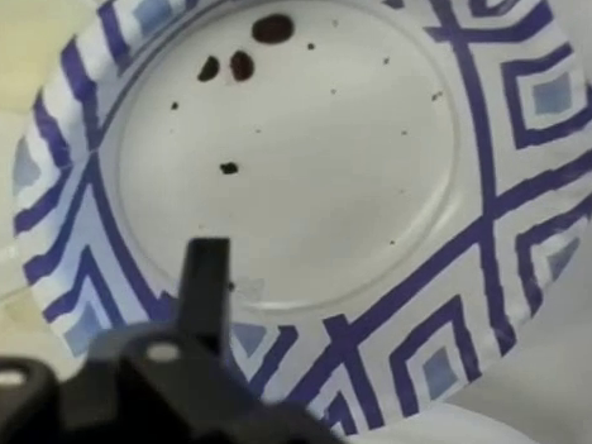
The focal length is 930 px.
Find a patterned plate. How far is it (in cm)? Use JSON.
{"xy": [370, 141], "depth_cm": 26.7}
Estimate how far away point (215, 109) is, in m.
0.26
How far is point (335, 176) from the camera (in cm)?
27.0
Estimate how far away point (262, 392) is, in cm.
26.6
